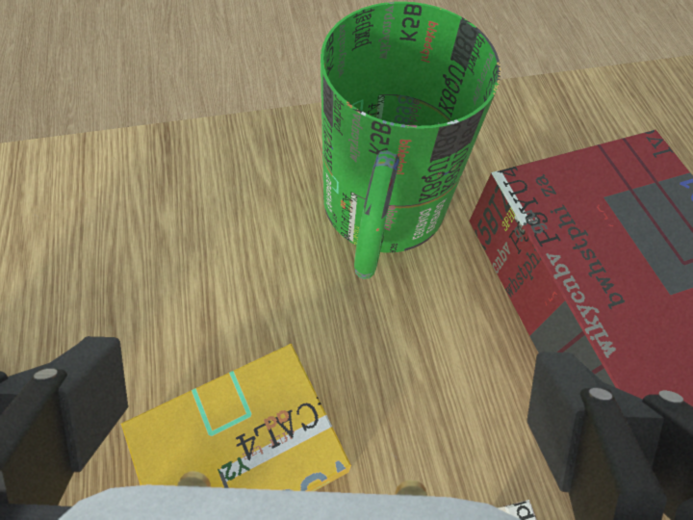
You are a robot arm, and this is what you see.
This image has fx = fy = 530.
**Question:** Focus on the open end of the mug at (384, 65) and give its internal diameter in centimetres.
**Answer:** 7.4 cm

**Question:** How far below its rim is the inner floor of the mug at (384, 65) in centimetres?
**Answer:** 9.6 cm

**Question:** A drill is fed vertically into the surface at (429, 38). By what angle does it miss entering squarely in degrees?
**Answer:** 89 degrees

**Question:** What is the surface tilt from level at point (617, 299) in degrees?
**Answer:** 0 degrees

